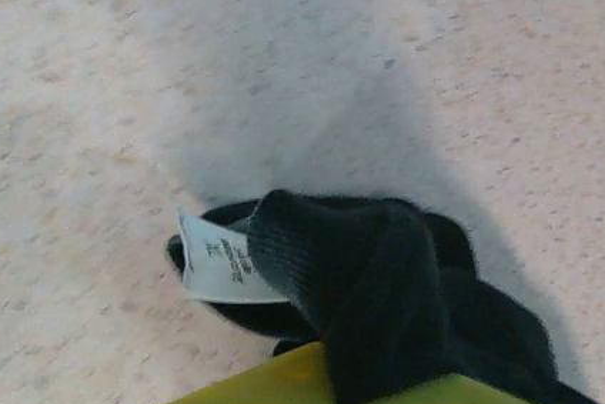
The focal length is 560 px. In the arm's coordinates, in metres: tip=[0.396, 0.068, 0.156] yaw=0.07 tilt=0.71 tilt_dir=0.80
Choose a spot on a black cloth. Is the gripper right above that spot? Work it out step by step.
Black cloth: pixel (365, 313)
Where the gripper would land: (152, 248)
Offset right in the image ≈ -0.005 m, after correcting for the viewing angle (in raw pixels, the point is right of the landing spot)
Offset up in the image ≈ 0.013 m, after correcting for the viewing angle (in raw pixels, the point is below the landing spot)
Image right, in the arm's axes = (cos(yaw), sin(yaw)) = (cos(0.07), sin(0.07)) = (0.998, 0.070)
Image up, in the arm's axes = (-sin(yaw), cos(yaw)) = (-0.070, 0.998)
Move = offset right × image right + offset up × image up = -0.005 × (0.998, 0.070) + 0.013 × (-0.070, 0.998) = (-0.006, 0.013) m
Target = tip + move = (0.396, 0.068) + (-0.006, 0.013) = (0.390, 0.081) m
Length of the move = √((-0.006)² + 0.013²) = 0.014 m
Lined up (within 0.02 m)? 0.014 < 0.02, so yes
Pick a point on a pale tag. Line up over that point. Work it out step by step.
Pale tag: pixel (220, 276)
Where the gripper would land: (152, 248)
Offset right in the image ≈ 0.018 m
Offset up in the image ≈ -0.007 m
Image right, in the arm's axes = (cos(yaw), sin(yaw)) = (cos(0.07), sin(0.07)) = (0.998, 0.070)
Image up, in the arm's axes = (-sin(yaw), cos(yaw)) = (-0.070, 0.998)
Move = offset right × image right + offset up × image up = 0.018 × (0.998, 0.070) + (-0.007) × (-0.070, 0.998) = (0.018, -0.006) m
Target = tip + move = (0.396, 0.068) + (0.018, -0.006) = (0.414, 0.062) m
Length of the move = √(0.018² + (-0.006)²) = 0.019 m
Lined up before the move (within 0.02 m)? 0.019 < 0.02, so yes
